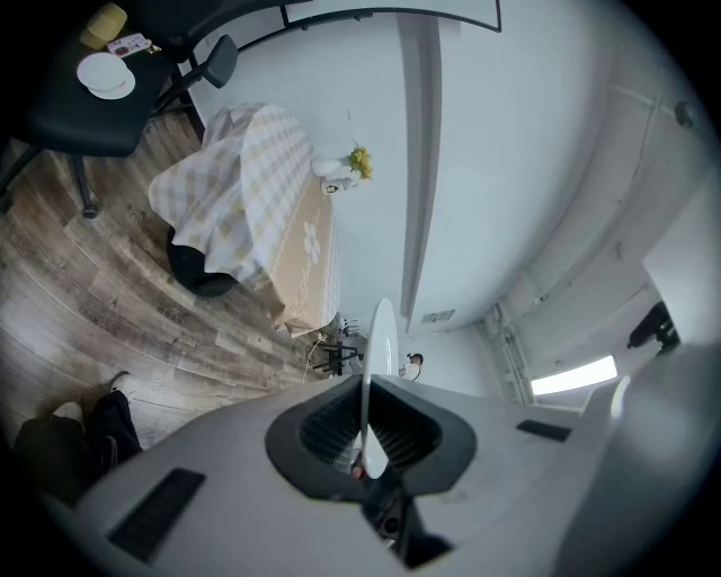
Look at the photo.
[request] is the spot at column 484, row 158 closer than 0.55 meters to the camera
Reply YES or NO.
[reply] NO.
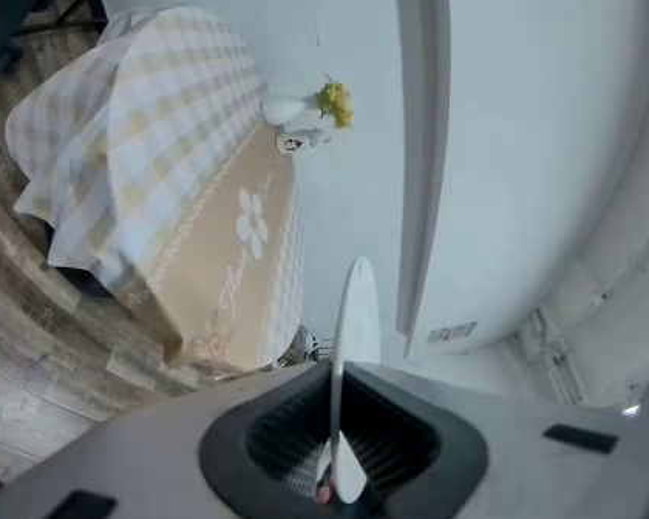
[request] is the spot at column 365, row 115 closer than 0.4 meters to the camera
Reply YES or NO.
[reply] NO.
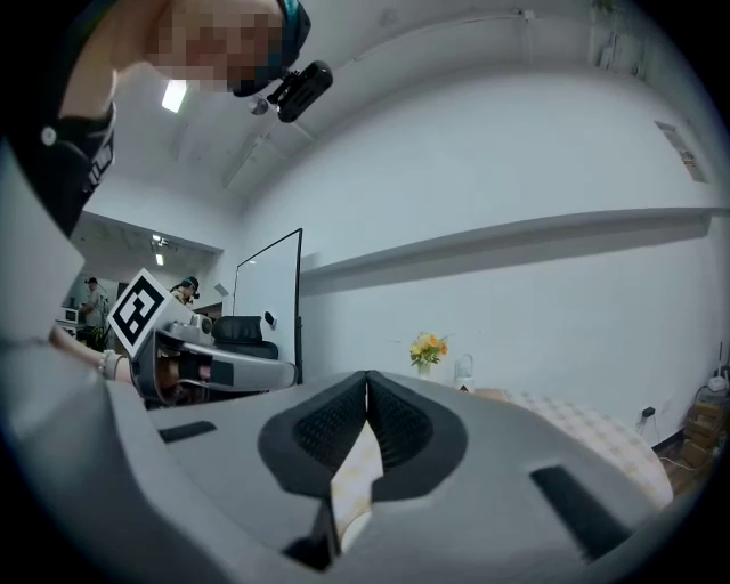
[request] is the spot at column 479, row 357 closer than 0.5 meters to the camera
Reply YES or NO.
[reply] NO.
